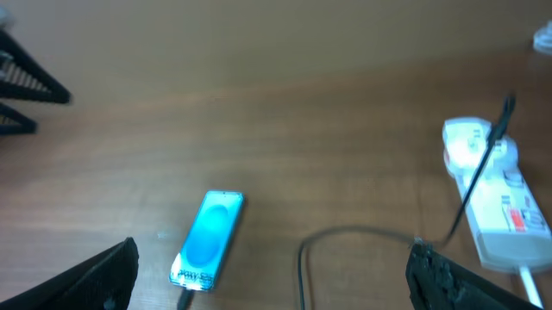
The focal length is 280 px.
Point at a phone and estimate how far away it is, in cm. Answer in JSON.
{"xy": [200, 257], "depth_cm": 37.8}
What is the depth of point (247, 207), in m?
0.427
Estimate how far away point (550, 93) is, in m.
0.429
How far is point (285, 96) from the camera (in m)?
0.604
